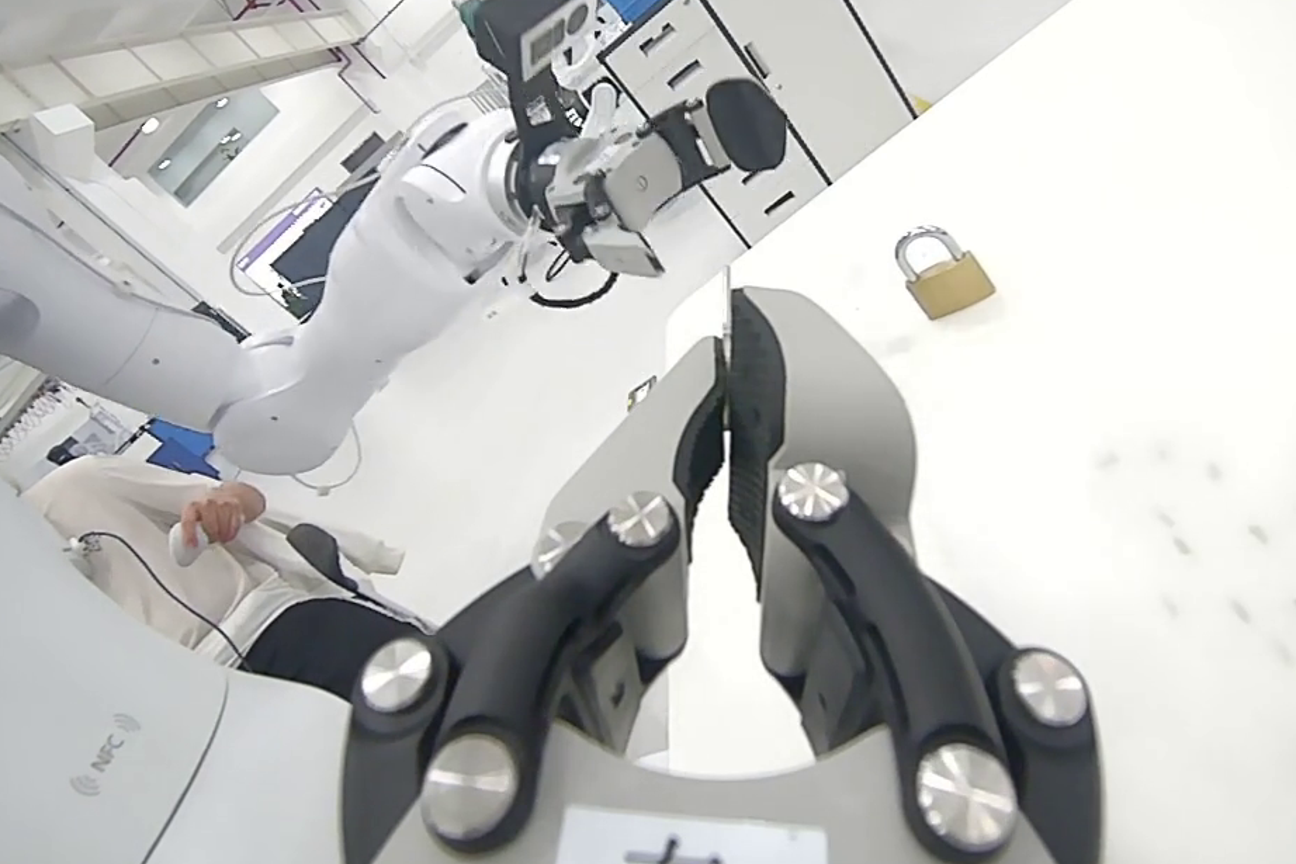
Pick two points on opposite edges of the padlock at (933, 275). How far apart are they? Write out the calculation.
True size ≈ 4.1 cm
Edges: (909, 292), (967, 252)
Size in pixels = √((967 − 909)² + (292 − 252)²) = 70 px
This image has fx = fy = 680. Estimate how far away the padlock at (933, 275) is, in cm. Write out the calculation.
Depth = focal length × true size / size in pixels = 680 × 4.1 / 70 = 39.8 cm
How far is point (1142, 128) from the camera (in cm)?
42.1
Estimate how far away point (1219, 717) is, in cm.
19.8
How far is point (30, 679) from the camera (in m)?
0.284
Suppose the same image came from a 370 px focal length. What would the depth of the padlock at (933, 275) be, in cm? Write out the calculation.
Depth = focal length × true size / size in pixels = 370 × 4.1 / 70 = 21.7 cm
